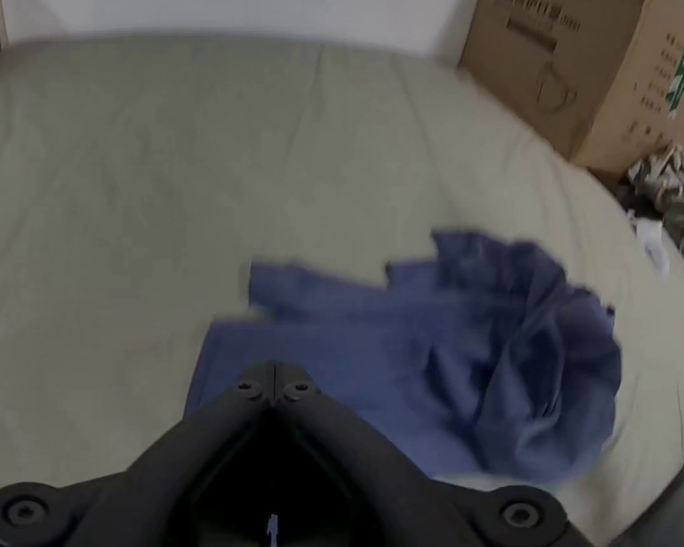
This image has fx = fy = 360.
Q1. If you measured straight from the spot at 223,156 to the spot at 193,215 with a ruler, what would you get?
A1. 116 millimeters

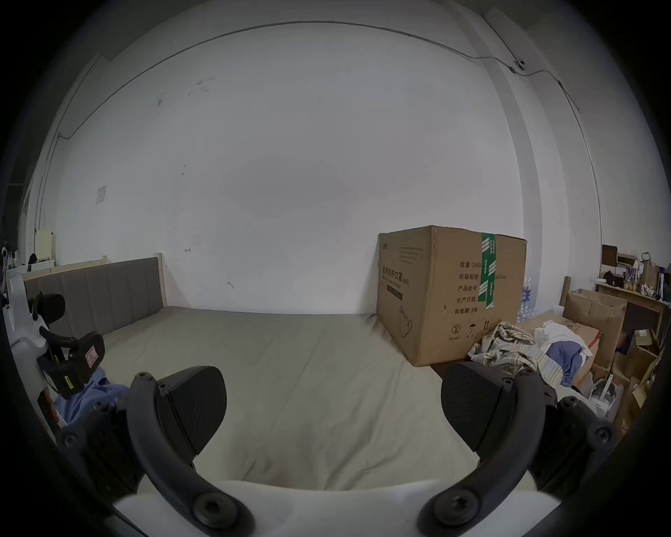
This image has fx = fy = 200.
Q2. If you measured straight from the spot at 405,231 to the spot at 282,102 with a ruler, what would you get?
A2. 1206 millimeters

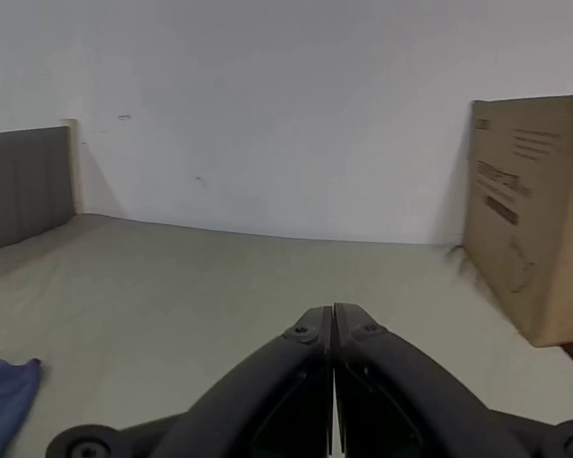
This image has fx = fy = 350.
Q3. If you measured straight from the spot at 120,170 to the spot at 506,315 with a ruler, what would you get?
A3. 1379 millimeters

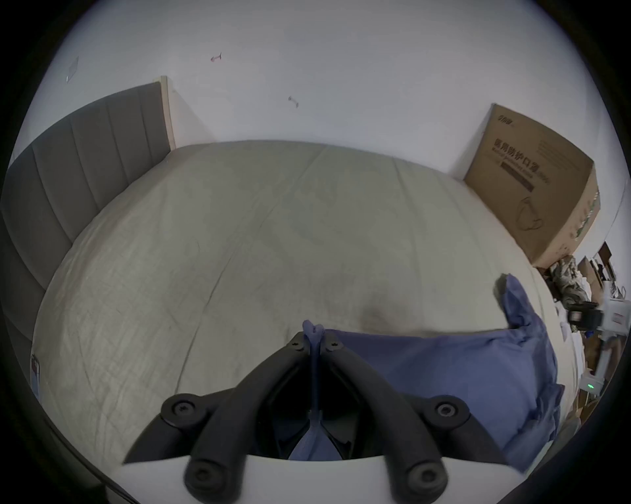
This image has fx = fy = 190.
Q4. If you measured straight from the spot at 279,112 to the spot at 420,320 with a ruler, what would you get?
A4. 825 millimeters

